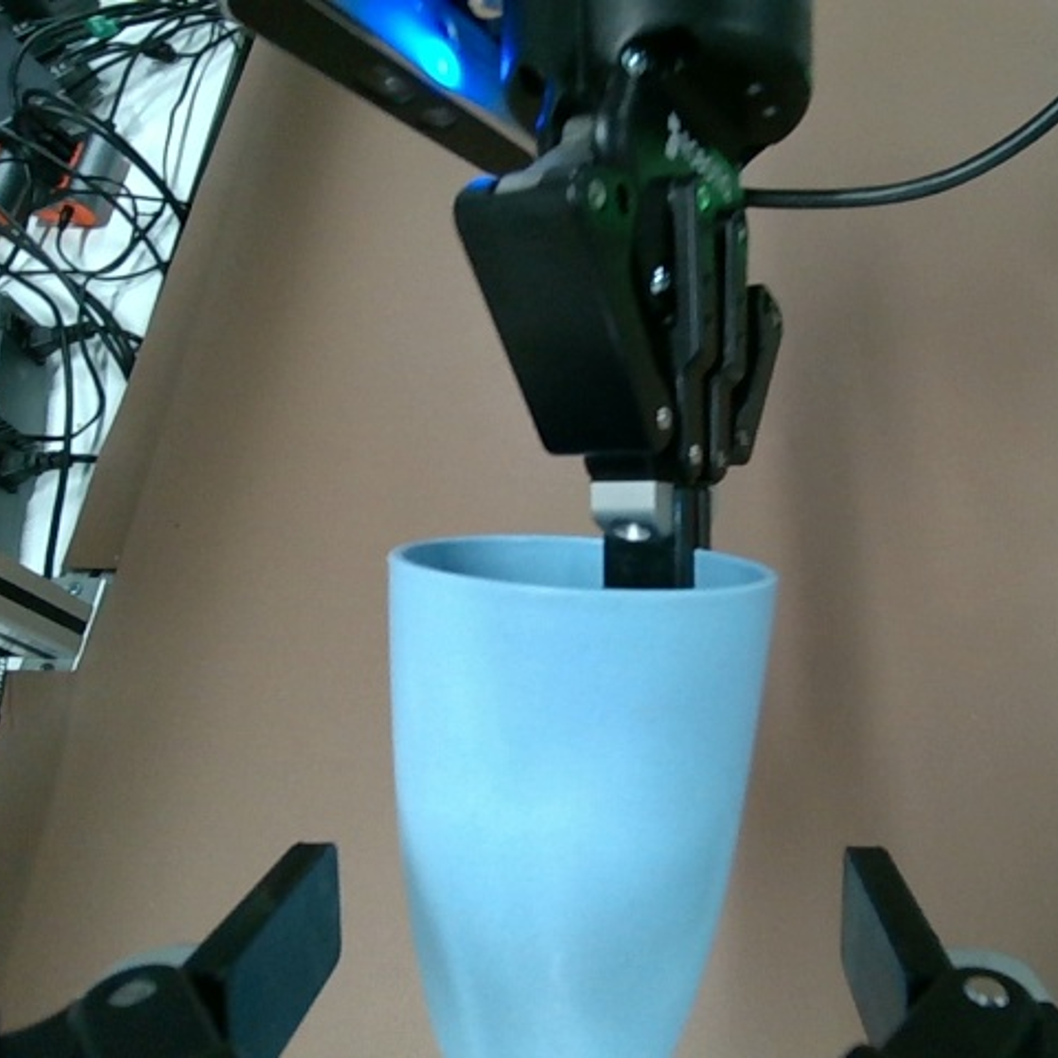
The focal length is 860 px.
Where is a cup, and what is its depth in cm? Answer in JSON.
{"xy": [576, 717], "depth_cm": 19.8}
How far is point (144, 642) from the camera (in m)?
0.590
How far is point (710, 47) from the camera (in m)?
0.216
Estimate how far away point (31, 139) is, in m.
0.828
